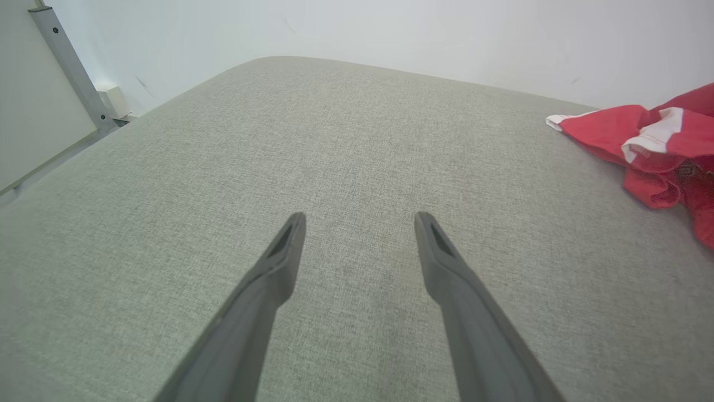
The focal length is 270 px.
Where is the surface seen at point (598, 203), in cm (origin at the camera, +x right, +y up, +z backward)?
(18.8, 0.8, -20.5)

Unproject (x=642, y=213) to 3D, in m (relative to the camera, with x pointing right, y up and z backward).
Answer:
(0.222, 0.000, -0.200)

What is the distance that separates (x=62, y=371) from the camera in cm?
13.6

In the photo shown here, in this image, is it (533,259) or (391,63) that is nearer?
(533,259)

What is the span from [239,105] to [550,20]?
54.1cm

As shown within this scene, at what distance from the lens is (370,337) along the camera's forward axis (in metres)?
0.146

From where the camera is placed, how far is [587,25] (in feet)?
1.463

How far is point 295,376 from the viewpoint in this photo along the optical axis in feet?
0.446

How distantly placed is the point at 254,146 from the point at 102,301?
0.495ft

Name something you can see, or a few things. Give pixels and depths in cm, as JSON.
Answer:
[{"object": "garment", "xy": [641, 140], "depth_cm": 20.1}, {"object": "grey metal post", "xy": [67, 62], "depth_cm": 58.6}]

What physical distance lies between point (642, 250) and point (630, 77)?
517 mm

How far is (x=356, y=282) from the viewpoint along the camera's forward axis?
16.3 cm

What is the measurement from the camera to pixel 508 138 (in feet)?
0.851

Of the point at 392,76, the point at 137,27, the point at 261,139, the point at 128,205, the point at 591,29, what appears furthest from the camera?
the point at 137,27

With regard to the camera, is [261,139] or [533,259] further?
[261,139]

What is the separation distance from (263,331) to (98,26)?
37.34 inches

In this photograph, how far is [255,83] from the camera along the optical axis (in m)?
0.336

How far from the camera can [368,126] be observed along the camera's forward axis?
10.23 inches
